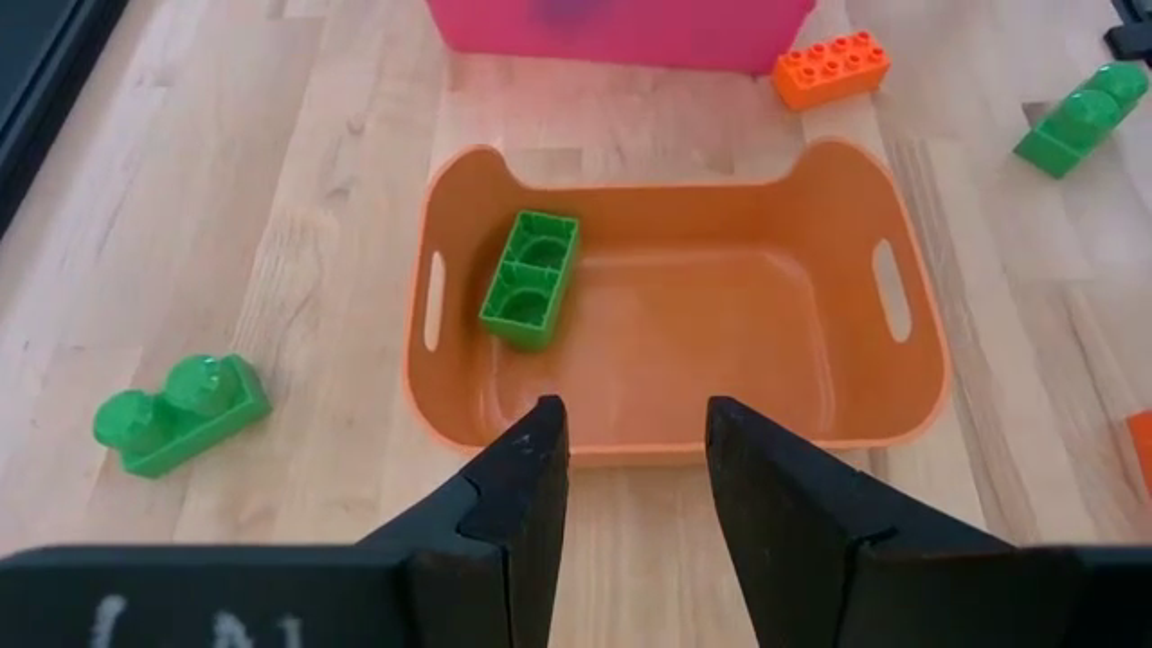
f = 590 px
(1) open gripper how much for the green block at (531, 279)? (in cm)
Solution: around 3.5 centimeters
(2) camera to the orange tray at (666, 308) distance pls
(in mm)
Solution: around 309 millimeters
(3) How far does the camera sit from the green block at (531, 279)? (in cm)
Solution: around 28.0 centimeters
